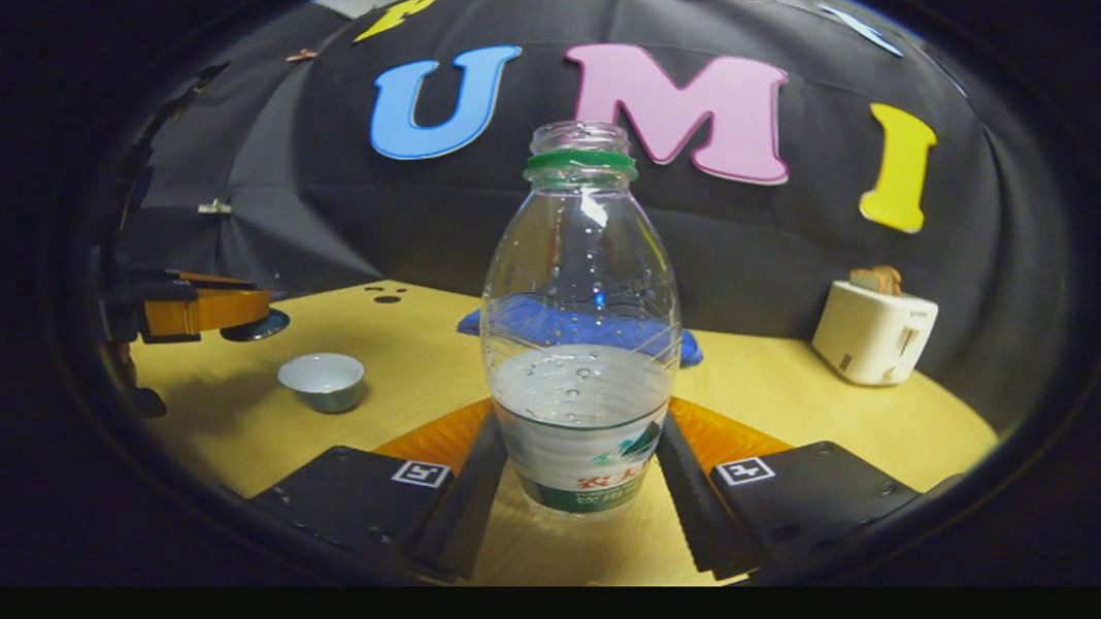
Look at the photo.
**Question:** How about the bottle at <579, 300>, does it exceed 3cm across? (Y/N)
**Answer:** Y

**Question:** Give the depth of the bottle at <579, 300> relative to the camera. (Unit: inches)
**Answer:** Roughly 3.6in.

